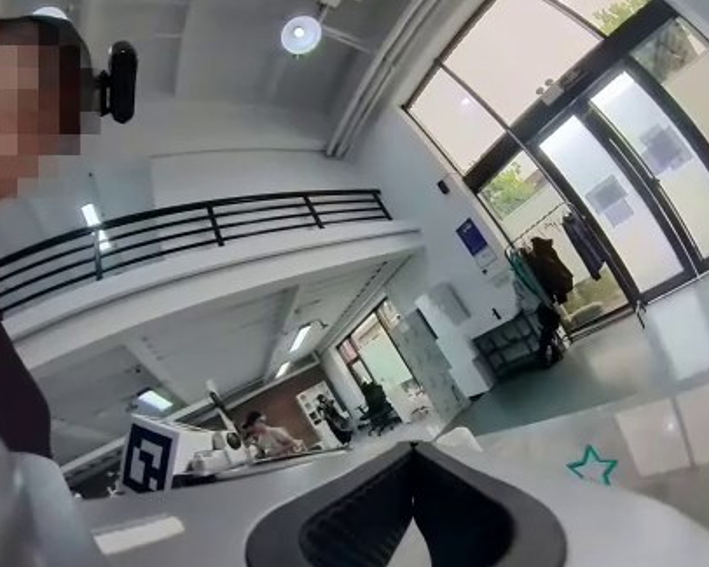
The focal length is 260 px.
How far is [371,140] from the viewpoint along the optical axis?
14.202ft

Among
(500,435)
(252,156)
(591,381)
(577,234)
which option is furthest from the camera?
(252,156)

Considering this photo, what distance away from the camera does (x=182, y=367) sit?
3831mm

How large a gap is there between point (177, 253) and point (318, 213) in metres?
1.832

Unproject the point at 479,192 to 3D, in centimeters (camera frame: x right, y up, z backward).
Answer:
(168.6, 131.6, -334.7)

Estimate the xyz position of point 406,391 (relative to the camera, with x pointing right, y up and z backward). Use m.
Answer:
(1.042, -2.305, -5.228)

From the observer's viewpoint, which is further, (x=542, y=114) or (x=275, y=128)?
(x=275, y=128)

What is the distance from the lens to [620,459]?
23.5cm

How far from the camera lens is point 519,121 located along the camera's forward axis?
8.625ft

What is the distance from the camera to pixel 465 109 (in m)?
3.213

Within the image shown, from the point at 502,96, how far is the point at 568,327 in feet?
10.453

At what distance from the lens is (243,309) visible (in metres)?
3.495

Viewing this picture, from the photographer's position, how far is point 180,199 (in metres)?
3.111

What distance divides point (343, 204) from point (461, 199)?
175.1 cm

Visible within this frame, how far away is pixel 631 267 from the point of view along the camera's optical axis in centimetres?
194.8

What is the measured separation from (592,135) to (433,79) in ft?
8.207

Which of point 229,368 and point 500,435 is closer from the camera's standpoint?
point 500,435

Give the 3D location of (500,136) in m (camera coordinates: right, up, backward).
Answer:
(1.775, 1.964, -2.879)

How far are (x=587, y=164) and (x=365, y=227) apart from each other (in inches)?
112.67

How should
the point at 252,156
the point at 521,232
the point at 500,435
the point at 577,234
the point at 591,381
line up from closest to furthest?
the point at 500,435, the point at 591,381, the point at 577,234, the point at 521,232, the point at 252,156

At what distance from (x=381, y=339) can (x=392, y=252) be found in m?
2.605

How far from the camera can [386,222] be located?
12.442ft

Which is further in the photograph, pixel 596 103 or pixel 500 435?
pixel 596 103
